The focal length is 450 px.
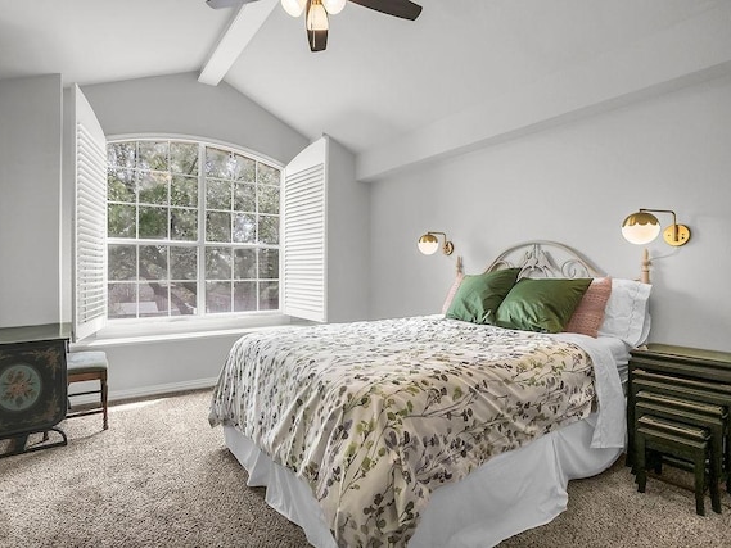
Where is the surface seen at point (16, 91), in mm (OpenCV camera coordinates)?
(-2549, -1329, 3247)

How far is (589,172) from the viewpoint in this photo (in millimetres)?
3132

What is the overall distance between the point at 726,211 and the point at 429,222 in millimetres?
2352

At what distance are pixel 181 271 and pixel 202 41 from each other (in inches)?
85.8

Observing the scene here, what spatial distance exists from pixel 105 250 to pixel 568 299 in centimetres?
391

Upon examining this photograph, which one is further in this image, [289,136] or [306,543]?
[289,136]

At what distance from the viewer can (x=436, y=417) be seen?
170 centimetres

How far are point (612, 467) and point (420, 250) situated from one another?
7.64 feet

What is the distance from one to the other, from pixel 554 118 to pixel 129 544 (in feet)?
11.3

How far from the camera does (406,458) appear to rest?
1549 millimetres

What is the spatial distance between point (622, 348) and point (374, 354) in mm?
1555

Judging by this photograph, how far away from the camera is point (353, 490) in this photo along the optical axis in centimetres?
146

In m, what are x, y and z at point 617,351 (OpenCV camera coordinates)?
(1.46, 0.45, 2.62)

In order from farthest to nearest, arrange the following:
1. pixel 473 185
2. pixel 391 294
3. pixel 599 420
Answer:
pixel 391 294 > pixel 473 185 > pixel 599 420

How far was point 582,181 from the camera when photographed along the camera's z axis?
3.17m

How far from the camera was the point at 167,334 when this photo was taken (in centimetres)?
447

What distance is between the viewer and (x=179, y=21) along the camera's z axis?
129 inches

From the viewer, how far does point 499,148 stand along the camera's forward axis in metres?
3.74

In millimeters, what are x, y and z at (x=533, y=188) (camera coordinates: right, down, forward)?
(1302, -666, 3492)

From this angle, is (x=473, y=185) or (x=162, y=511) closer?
(x=162, y=511)

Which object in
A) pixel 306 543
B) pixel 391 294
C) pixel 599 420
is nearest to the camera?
pixel 306 543

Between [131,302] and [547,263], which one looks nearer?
[547,263]

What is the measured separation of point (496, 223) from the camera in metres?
3.79
